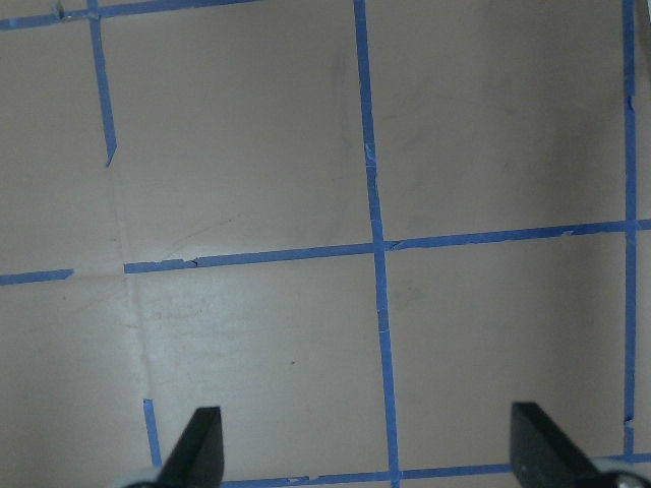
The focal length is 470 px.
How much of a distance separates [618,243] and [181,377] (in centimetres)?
45.0

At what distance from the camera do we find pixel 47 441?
0.501 metres

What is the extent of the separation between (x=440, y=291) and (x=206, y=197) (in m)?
0.244

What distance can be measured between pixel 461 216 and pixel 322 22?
0.713 ft

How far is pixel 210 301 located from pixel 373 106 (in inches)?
9.67

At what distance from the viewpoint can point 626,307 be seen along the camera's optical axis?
458mm

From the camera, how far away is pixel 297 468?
1.631 feet

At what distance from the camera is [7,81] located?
17.30 inches

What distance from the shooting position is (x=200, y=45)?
1.407ft

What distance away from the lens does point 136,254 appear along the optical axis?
1.523 ft

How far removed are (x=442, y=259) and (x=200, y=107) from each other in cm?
27.0

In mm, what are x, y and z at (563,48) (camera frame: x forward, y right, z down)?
(420, 211, -176)

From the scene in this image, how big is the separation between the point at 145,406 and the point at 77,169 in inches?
9.79

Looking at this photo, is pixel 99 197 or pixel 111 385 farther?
pixel 111 385

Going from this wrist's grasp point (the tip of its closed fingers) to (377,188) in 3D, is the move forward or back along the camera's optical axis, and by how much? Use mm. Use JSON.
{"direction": "forward", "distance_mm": 286}

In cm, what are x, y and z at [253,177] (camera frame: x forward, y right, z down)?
(44.8, -6.9, -6.4)

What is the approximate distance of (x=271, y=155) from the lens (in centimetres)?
44.4

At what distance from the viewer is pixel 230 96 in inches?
17.16

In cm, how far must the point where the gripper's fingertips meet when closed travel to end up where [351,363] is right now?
32.2

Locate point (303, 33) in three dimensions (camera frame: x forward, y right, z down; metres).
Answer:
(0.425, -0.021, -0.191)

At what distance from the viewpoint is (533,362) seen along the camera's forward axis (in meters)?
0.470

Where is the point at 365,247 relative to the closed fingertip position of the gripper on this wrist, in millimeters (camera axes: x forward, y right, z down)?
(296, 26, -56)

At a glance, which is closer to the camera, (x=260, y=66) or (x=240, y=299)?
(x=260, y=66)

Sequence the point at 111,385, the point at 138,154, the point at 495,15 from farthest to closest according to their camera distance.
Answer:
the point at 111,385 > the point at 138,154 > the point at 495,15

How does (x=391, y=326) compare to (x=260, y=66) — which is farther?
(x=391, y=326)

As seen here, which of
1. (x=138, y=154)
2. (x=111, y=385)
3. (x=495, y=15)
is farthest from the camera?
(x=111, y=385)

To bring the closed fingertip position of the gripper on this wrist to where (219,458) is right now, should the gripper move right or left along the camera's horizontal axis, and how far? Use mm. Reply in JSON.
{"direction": "left", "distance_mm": 45}
